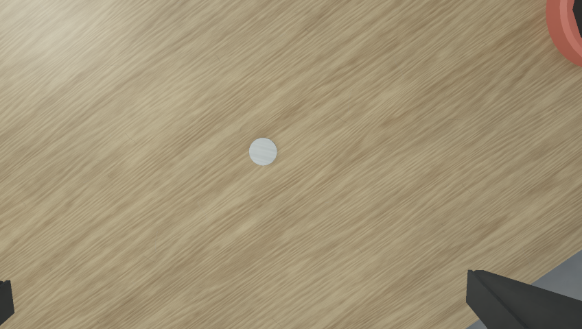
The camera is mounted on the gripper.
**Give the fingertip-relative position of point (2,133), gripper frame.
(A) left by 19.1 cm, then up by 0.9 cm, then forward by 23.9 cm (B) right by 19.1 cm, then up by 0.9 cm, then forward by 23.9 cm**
(A) left by 19.1 cm, then up by 0.9 cm, then forward by 23.9 cm

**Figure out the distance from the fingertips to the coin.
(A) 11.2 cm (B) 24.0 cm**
(B) 24.0 cm

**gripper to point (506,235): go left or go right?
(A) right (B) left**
(A) right

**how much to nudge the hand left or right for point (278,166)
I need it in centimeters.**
right by 0.8 cm

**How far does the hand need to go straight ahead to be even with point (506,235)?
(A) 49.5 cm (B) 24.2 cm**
(B) 24.2 cm

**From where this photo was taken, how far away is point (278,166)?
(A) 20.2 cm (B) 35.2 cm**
(B) 35.2 cm

